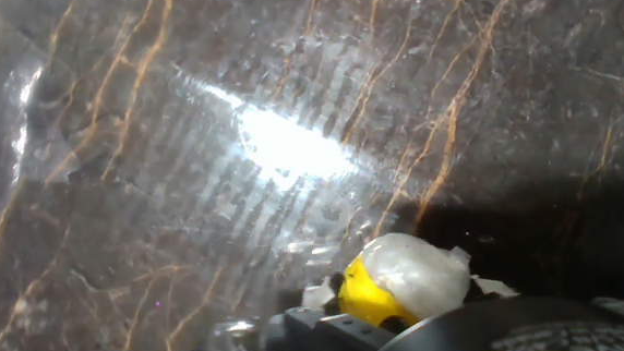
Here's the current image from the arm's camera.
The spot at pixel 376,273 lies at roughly 171 mm from the camera.
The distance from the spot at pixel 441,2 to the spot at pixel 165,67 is 132 mm.
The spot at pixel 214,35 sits 235 mm from the camera.
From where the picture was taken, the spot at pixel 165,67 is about 235 mm away.
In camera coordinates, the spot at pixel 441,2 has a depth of 228 mm.
